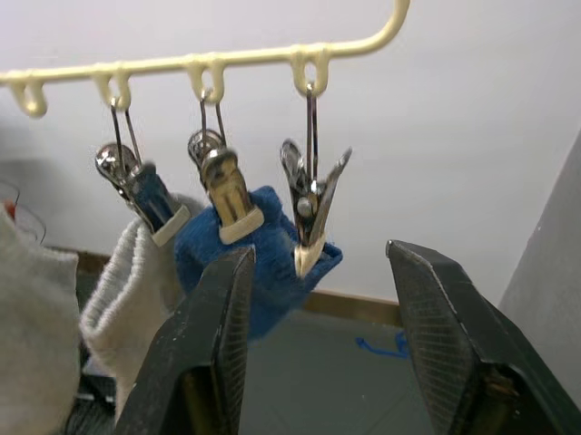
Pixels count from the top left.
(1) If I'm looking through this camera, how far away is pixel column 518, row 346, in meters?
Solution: roughly 0.062 m
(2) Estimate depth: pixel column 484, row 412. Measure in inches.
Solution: roughly 2.5 in
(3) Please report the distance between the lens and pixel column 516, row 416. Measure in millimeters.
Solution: roughly 59 mm
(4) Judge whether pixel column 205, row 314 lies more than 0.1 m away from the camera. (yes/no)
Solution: no
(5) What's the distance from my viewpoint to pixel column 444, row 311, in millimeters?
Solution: roughly 71 mm
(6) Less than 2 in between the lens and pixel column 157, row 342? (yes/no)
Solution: no
